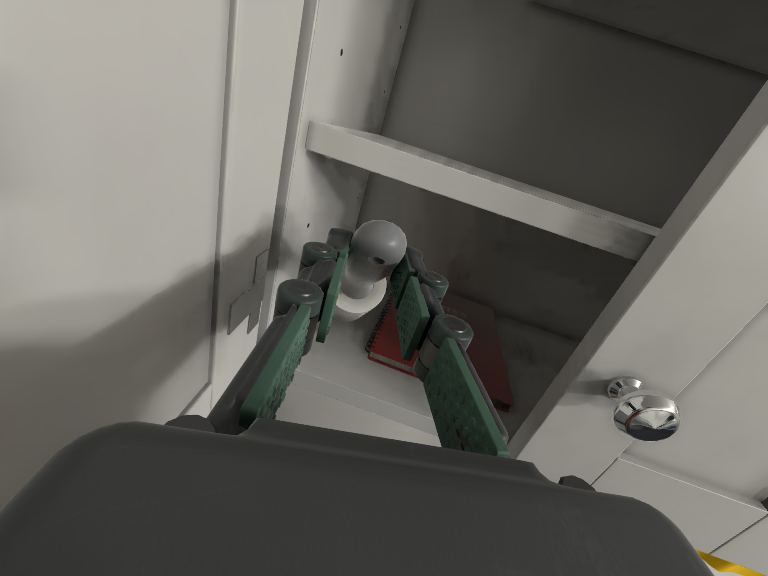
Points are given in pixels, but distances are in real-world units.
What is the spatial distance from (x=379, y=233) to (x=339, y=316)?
0.590ft

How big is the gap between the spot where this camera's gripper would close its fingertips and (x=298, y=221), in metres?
0.109

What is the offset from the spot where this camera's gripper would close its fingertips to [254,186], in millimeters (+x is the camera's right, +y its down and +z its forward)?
(-60, -44, -8)

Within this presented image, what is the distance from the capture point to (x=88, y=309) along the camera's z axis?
0.090 m

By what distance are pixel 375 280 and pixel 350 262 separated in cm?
2.6

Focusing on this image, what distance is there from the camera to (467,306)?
46.9cm

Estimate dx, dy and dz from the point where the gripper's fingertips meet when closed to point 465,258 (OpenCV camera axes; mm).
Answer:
(130, -36, 308)

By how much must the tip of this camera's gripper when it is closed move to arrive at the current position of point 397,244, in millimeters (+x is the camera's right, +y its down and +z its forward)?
(13, -12, -18)

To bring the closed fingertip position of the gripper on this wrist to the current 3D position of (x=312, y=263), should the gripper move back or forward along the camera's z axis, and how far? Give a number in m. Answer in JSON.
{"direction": "back", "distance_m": 0.029}

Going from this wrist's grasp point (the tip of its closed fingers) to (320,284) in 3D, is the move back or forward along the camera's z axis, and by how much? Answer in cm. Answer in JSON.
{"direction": "back", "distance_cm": 4.8}

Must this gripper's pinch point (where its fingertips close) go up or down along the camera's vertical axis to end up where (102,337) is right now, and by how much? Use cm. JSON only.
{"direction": "down", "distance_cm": 2.4}

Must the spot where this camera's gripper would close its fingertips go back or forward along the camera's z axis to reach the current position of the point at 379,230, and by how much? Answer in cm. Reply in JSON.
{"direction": "back", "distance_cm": 2.1}

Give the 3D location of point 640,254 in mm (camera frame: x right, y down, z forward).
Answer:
(165, -22, 203)

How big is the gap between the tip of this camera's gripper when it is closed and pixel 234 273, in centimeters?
7.4

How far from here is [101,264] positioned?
0.295ft

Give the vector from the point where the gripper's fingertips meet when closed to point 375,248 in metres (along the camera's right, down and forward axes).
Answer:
(0.002, -0.010, -0.020)

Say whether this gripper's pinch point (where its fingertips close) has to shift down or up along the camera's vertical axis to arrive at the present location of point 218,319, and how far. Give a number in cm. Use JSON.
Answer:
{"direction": "down", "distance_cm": 2.5}

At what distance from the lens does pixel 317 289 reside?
0.113 metres

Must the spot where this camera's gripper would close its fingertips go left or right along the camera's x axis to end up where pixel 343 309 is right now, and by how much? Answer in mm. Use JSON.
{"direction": "left", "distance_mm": 27}
